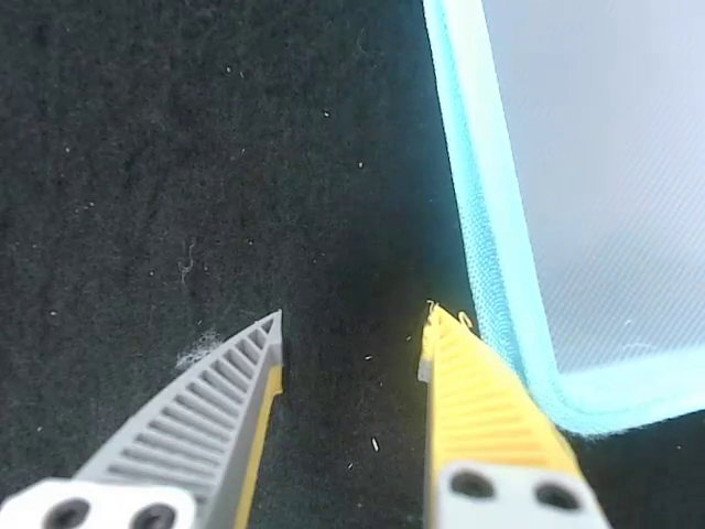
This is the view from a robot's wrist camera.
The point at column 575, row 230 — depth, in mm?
151 millimeters.
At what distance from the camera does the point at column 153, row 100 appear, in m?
0.153 meters.
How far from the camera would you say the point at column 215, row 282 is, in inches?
6.1 inches.
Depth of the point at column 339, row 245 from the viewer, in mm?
159 millimeters.
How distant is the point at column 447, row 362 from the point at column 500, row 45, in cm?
10.5 centimeters.
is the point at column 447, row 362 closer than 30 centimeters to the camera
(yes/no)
Yes.
